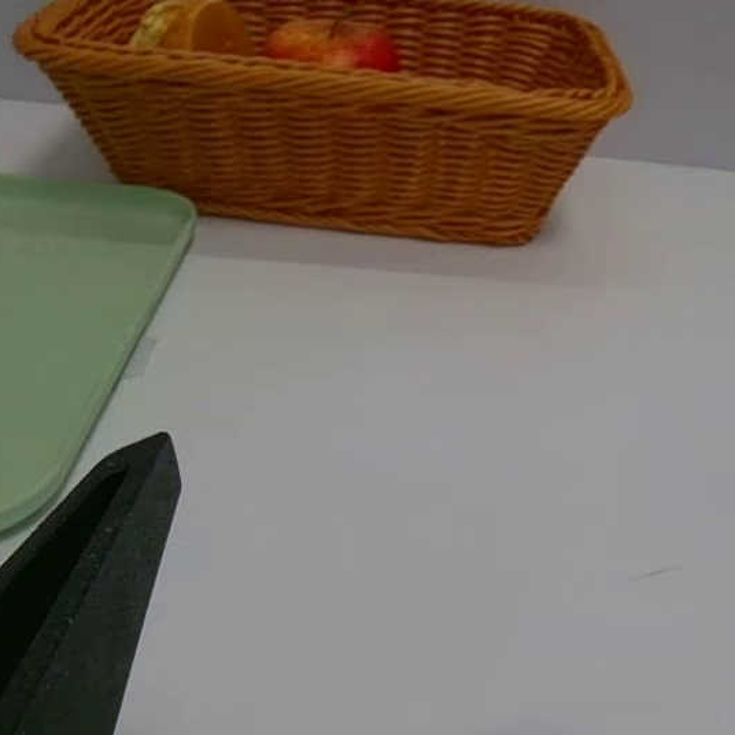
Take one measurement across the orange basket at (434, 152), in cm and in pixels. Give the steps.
True size ≈ 25.2 cm
Edge pixels: (81, 122), (608, 122)
Apparent size = 608 - 81 = 527 px
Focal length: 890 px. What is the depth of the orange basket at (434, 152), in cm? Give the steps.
Distance = focal length * true size / apparent size = 890 * 25.2 / 527 = 42.6 cm
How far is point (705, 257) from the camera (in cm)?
49.9
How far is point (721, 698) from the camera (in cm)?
25.5
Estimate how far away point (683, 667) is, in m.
0.26
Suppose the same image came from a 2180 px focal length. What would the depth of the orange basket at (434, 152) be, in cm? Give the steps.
Distance = focal length * true size / apparent size = 2180 * 25.2 / 527 = 104.2 cm
